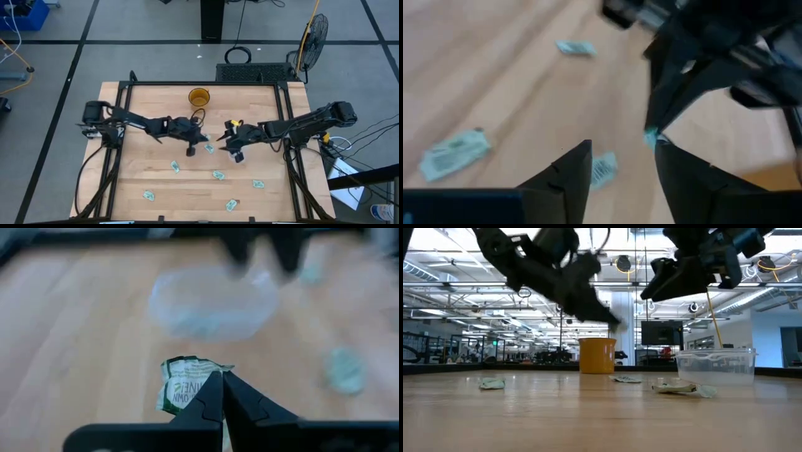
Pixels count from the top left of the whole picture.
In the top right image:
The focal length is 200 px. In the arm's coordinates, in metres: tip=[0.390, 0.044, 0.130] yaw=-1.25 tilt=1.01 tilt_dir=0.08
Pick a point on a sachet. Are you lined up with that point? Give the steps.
Sachet: at (604, 168)
Where the gripper would land, going straight down: (569, 197)
Offset right in the picture ≈ 0.038 m
Offset up in the picture ≈ 0.035 m
Picture right, in the arm's axes = (cos(yaw), sin(yaw)) = (cos(-1.25), sin(-1.25)) = (0.315, -0.949)
Picture up, in the arm's axes = (-sin(yaw), cos(yaw)) = (0.949, 0.315)
Move = offset right · picture right + offset up · picture up = 0.038 · (0.315, -0.949) + 0.035 · (0.949, 0.315) = (0.045, -0.025) m
Goal = tip + move = (0.390, 0.044) + (0.045, -0.025) = (0.435, 0.019) m
Length of the move = √(0.045² + (-0.025)²) = 0.051 m
Lined up (within 0.02 m)? 0.051 ≥ 0.02, so no
